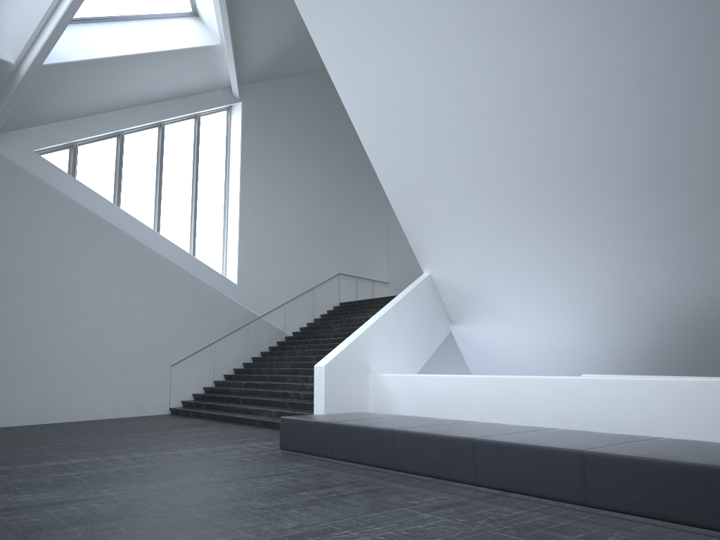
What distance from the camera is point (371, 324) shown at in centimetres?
1339

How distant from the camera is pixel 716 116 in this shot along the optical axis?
8.12 meters

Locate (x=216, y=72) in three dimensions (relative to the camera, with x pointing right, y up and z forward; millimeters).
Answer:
(-4136, 5693, 17935)

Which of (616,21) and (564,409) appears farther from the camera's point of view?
(564,409)

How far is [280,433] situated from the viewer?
28.0 ft

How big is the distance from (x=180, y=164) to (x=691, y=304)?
1384 cm

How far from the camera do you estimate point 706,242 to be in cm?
983

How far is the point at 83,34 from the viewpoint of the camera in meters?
13.8

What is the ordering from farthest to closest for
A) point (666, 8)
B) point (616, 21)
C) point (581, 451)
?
1. point (616, 21)
2. point (666, 8)
3. point (581, 451)

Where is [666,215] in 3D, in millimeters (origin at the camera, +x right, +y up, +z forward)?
(4882, 869, 9941)

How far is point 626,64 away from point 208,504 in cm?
749

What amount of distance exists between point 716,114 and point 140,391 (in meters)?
13.8

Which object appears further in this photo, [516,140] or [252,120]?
[252,120]

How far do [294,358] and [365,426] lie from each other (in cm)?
1036

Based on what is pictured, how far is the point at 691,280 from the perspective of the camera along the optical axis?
1066cm

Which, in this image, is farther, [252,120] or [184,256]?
[252,120]

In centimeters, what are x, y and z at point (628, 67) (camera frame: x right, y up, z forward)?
(361, 273, 840)

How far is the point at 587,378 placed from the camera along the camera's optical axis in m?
9.21

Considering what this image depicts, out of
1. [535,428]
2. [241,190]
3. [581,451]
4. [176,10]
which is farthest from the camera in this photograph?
[241,190]

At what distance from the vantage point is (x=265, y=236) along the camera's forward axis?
794 inches

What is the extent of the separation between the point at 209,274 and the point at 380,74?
344 inches

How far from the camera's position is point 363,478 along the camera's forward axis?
7.05 metres

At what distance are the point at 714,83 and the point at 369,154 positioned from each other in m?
7.70
